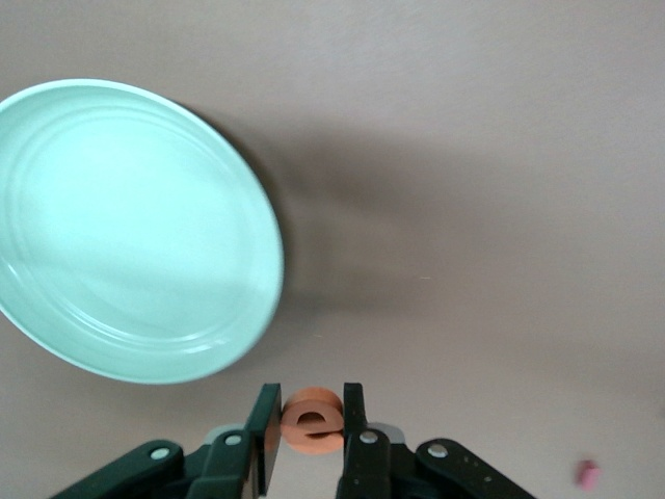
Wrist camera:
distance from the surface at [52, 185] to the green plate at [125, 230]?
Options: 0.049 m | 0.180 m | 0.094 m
0.049 m
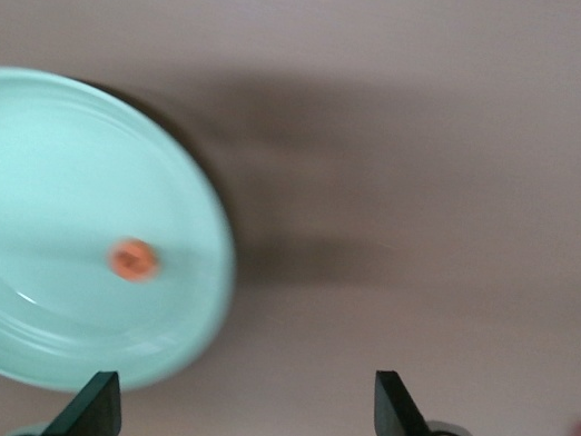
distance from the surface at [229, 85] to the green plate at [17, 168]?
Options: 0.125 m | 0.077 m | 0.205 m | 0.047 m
0.125 m
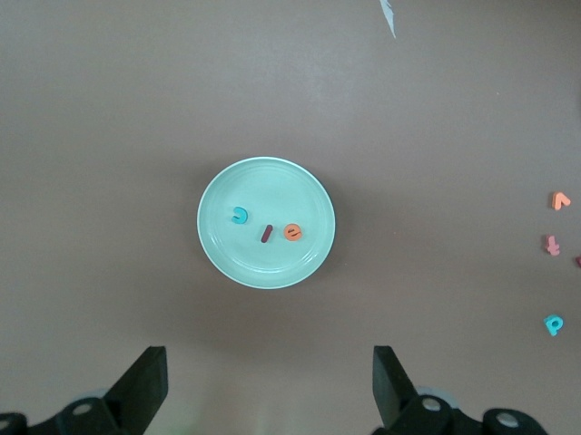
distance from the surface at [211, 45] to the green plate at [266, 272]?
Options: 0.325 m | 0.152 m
0.325 m
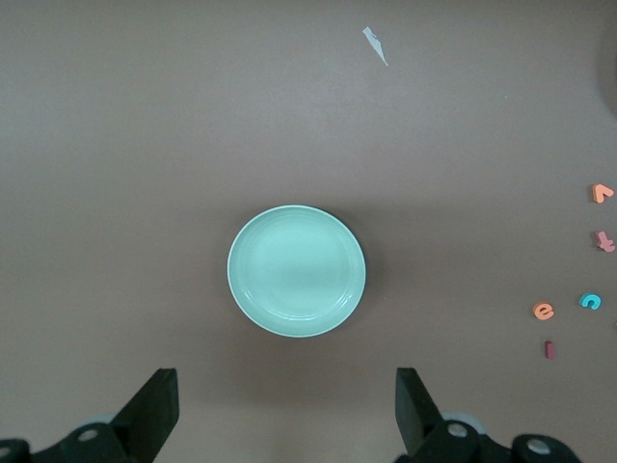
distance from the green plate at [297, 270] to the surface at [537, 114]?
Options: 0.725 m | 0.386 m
0.386 m
